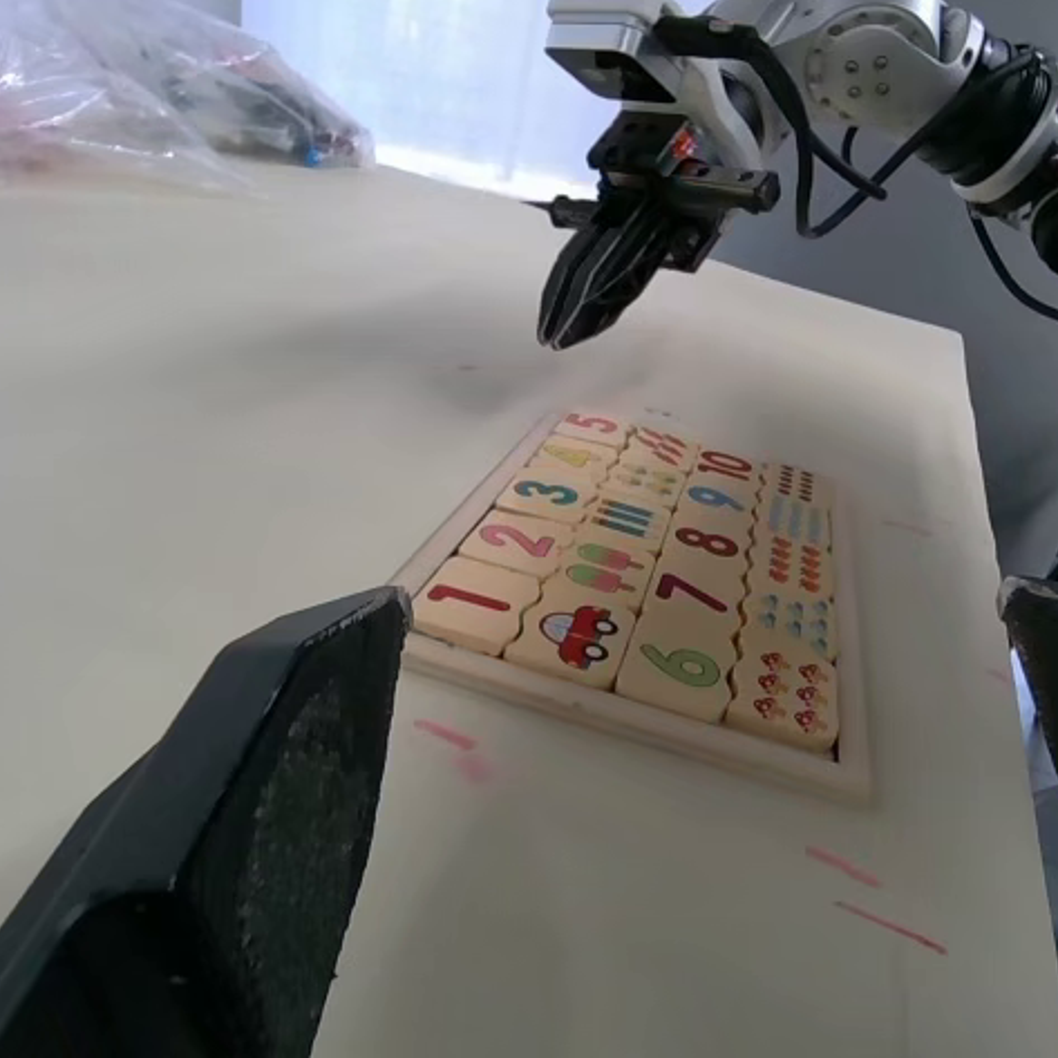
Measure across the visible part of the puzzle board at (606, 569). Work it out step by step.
Physical size ≈ 13.1 cm
Opposite edges: (446, 522), (857, 645)
Size in pixels = sqrt((857 - 446)^2 + (645 - 522)^2) = 429 px
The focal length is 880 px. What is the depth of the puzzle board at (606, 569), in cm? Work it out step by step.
Depth = focal length * physical size / size in pixels = 880 * 13.1 / 429 = 26.9 cm
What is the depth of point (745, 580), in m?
0.284
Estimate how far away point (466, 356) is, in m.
0.419
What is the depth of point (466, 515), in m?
0.278
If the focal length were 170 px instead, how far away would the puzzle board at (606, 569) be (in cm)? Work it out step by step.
Depth = focal length * physical size / size in pixels = 170 * 13.1 / 429 = 5.2 cm
